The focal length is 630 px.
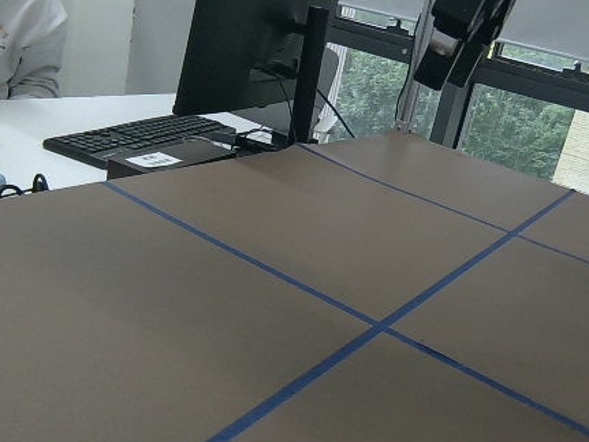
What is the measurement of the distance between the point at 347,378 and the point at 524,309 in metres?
0.266

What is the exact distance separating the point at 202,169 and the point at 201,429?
52.5 centimetres

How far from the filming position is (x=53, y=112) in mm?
1379

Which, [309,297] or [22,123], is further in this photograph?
[22,123]

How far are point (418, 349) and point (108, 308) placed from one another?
0.264 metres

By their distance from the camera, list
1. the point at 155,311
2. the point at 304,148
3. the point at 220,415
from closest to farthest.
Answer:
the point at 220,415
the point at 155,311
the point at 304,148

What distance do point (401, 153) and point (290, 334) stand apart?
2.363ft

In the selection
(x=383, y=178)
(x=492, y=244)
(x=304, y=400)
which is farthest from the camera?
(x=383, y=178)

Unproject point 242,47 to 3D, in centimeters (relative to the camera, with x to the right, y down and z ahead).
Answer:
(-8.9, -30.0, 109.5)

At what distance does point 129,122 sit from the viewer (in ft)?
4.517

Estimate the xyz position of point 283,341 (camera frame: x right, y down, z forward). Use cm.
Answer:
(-0.9, 9.9, 52.9)

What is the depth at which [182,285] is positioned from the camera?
23.07 inches

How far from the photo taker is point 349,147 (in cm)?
116.3

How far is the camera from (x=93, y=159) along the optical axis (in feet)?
3.704

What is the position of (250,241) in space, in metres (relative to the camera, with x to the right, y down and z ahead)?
(-0.047, 0.022, 0.702)

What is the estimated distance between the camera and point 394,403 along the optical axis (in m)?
0.479

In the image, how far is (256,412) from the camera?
44.3 centimetres

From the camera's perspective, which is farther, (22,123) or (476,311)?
(22,123)

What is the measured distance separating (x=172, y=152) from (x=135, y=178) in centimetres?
26.3

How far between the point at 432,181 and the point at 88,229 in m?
0.599

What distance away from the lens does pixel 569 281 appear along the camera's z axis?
767 mm

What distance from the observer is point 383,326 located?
58.4cm

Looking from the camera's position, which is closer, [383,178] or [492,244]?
[492,244]
